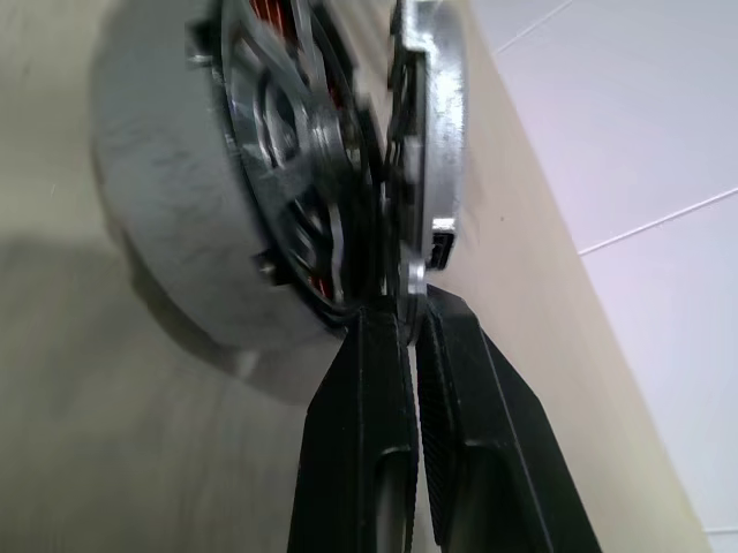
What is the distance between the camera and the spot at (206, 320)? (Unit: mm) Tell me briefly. Roughly 94 millimetres.
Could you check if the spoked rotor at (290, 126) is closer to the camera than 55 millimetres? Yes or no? No
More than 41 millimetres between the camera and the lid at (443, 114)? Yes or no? Yes
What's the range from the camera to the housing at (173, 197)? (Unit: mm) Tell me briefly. Around 80 millimetres.
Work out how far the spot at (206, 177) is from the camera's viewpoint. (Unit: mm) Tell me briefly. Roughly 79 millimetres from the viewpoint.
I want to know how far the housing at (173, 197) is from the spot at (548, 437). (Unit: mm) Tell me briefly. Straight line: 71 millimetres.
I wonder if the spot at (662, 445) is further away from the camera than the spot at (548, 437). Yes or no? Yes
